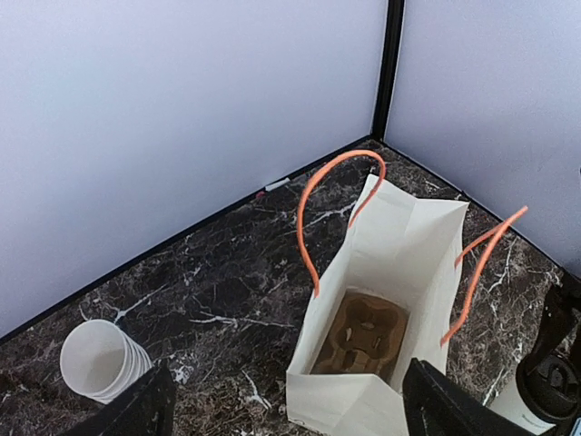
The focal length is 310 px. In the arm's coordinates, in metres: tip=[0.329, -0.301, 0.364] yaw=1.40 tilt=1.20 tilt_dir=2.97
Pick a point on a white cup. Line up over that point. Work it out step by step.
White cup: at (103, 361)
Spot straight below the gripper: below the image
Error right in the image ~ -0.206 m
Error up in the image ~ 0.062 m
Image right, in the arm's axes = (cos(yaw), sin(yaw)) = (cos(1.40), sin(1.40)) = (0.170, 0.985)
Image up, in the arm's axes = (-sin(yaw), cos(yaw)) = (-0.985, 0.170)
Move = error right * image right + error up * image up = -0.206 * (0.170, 0.985) + 0.062 * (-0.985, 0.170) = (-0.096, -0.192) m
New position = tip + move = (0.329, -0.301) + (-0.096, -0.192) = (0.233, -0.493) m
Length of the move = sqrt((-0.096)**2 + (-0.192)**2) = 0.215 m
Lined up before the move (within 0.02 m)? 0.215 >= 0.02, so no
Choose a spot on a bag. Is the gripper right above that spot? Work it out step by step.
Bag: at (392, 265)
Spot straight below the gripper: below the image
Error right in the image ~ 0.131 m
Error up in the image ~ 0.193 m
Image right, in the arm's axes = (cos(yaw), sin(yaw)) = (cos(1.40), sin(1.40)) = (0.170, 0.985)
Image up, in the arm's axes = (-sin(yaw), cos(yaw)) = (-0.985, 0.170)
Move = error right * image right + error up * image up = 0.131 * (0.170, 0.985) + 0.193 * (-0.985, 0.170) = (-0.168, 0.162) m
New position = tip + move = (0.329, -0.301) + (-0.168, 0.162) = (0.161, -0.139) m
Length of the move = sqrt((-0.168)**2 + 0.162**2) = 0.233 m
Lined up (within 0.02 m)? 0.233 >= 0.02, so no
